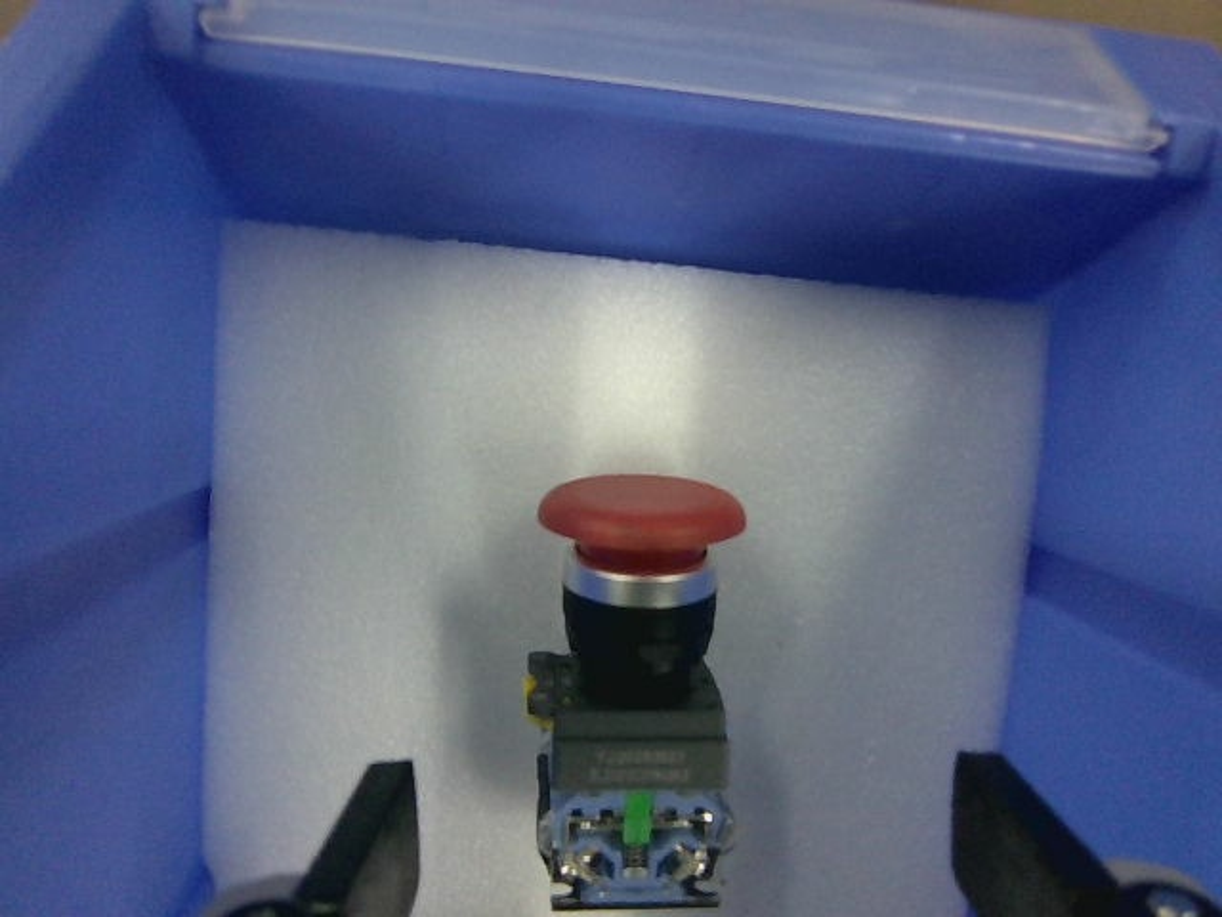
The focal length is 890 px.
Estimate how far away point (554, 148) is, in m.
0.154
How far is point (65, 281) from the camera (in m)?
0.121
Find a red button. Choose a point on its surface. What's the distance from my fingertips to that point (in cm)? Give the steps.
Where the fingertips would meet: pixel (680, 778), depth ≈ 16.0 cm
Red button: pixel (634, 524), depth ≈ 15.8 cm
Forward = object depth - fingertip depth = 15.8 - 16.0 = -0.2 cm
Right of the fingertips ≈ -0.8 cm
Down from the fingertips ≈ -4.6 cm
Total distance = √(forward² + right² + down²) = √((-0.2)² + (-0.8)² + (-4.6)²) = 4.7 cm
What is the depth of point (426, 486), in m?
0.185
